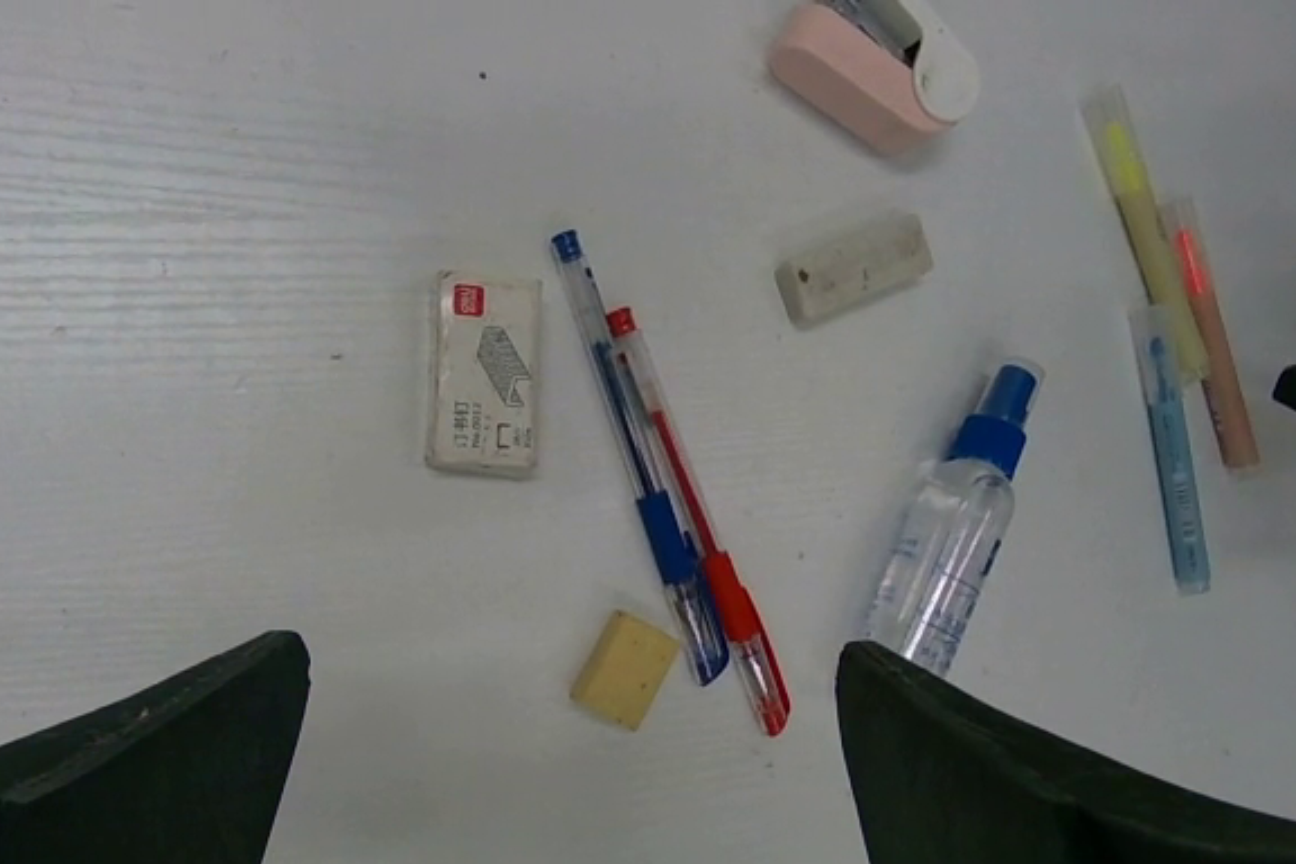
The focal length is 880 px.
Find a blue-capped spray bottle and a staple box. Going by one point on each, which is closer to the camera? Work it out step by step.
Blue-capped spray bottle: at (946, 541), depth: about 29.6 cm
Staple box: at (489, 406), depth: about 25.0 cm
Depths: 25.0 < 29.6
Closer: staple box
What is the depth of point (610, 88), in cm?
27.0
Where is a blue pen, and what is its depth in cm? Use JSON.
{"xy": [642, 491], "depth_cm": 27.9}
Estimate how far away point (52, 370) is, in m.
0.23
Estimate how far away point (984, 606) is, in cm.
32.9
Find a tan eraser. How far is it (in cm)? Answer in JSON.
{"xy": [626, 671], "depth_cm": 27.4}
